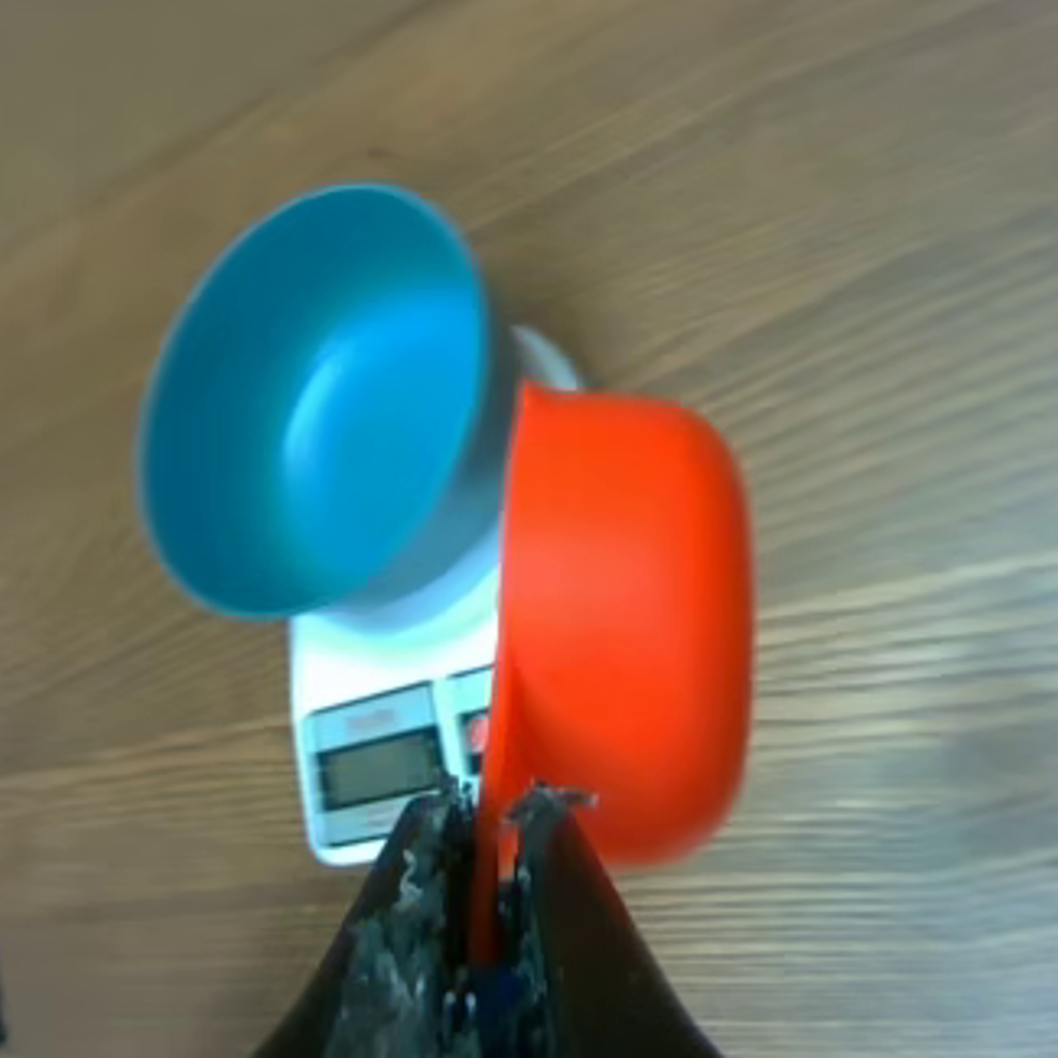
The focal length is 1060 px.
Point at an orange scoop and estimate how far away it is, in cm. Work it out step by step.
Position in the image: (629, 574)
Edge pixels: (500, 644), (749, 664)
Size in pixels = sqrt((749 - 500)**2 + (664 - 644)**2) = 250 px
Real size ~ 2.6 cm
Depth = focal length * real size / size in pixels = 1060 * 2.6 / 250 = 11.0 cm
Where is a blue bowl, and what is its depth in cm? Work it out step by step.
Position in the image: (333, 392)
Edge pixels: (328, 190), (328, 603)
Size in pixels = 603 - 190 = 413 px
Real size ~ 16.3 cm
Depth = focal length * real size / size in pixels = 1060 * 16.3 / 413 = 41.8 cm
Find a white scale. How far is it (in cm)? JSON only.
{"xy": [398, 655], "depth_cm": 42.8}
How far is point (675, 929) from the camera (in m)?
0.361
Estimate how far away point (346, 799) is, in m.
0.428
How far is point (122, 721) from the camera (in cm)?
53.9
